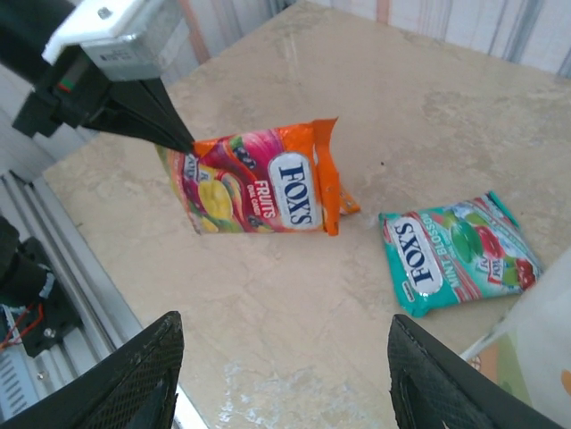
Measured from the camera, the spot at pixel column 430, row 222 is 41 cm away.
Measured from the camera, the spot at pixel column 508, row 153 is 49 cm away.
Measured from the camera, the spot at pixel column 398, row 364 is 9 cm away.
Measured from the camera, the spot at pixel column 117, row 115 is 23 cm away.
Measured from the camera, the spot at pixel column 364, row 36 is 72 cm away.
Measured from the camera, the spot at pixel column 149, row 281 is 48 cm away.
